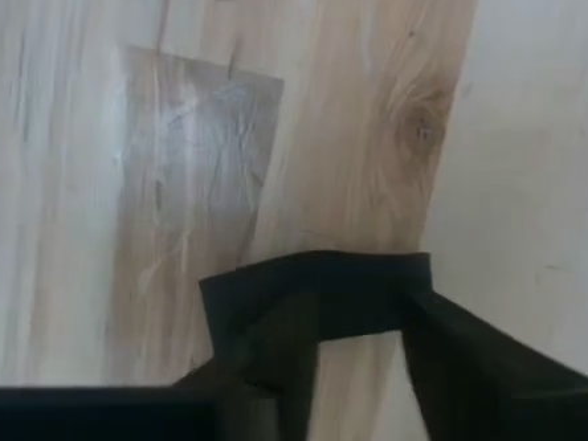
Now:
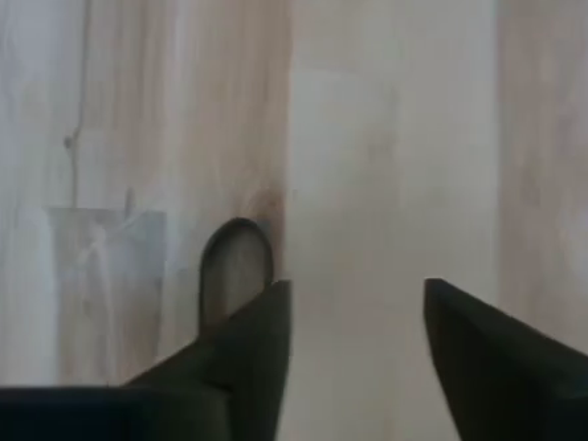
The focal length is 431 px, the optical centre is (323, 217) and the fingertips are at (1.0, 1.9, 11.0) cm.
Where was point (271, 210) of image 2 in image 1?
[434, 104]
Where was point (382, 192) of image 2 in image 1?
out of view
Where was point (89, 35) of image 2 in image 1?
out of view
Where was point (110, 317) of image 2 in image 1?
[188, 207]
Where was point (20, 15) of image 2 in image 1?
out of view
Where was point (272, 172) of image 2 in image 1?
[445, 48]
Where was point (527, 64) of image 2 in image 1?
out of view
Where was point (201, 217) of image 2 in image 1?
[332, 95]
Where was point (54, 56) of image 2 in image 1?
out of view
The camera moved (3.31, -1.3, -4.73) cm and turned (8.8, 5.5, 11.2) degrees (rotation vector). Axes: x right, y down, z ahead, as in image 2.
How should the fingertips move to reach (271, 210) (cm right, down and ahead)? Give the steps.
Same point in image 1: (434, 104)
Lens distortion: small
With the camera's turn undone = (434, 104) rotated by (-8.8, -5.5, -11.2) degrees = (372, 159)
Disparity in x = 372 - 271 = 101 px
Pixels from centre = 372 - 323 = 49 px
Depth = (focal length * move right - pixels from centre * move ahead) / disparity = (431 * 3.31 - 49 * (-4.73)) / 101 = (1426.61 - (-231.77)) / 101 = 1658.38 / 101 = 16.4 cm
Right of the camera = (x - centre x) * depth / focal length = (271 - 323) * 16.4 / 431 = -2.0 cm
Down from the camera = (y - centre y) * depth / focal length = (210 - 217) * 16.4 / 431 = -0.3 cm
Offset = (right, down, depth) - fingertips = (-2.0, -0.3, 16.4) - (1.0, 1.9, 11.0) = (-3.0, -2.2, 5.4) cm
Would closing now pinch that exact spot? no
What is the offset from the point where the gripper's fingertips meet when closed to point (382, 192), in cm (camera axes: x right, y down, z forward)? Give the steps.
Same point in image 1: out of view, so can't triangulate
Depth ~ 17.4 cm
Right of the camera = (x - centre x) * depth / focal length = (382 - 323) * 17.4 / 431 = 2.4 cm
Down from the camera = (y - centre y) * depth / focal length = (192 - 217) * 17.4 / 431 = -1.0 cm
Offset = (right, down, depth) - fingertips = (2.4, -1.0, 17.4) - (1.0, 1.9, 11.0) = (1.4, -2.9, 6.4) cm
Would closing now pinch that exact spot? no
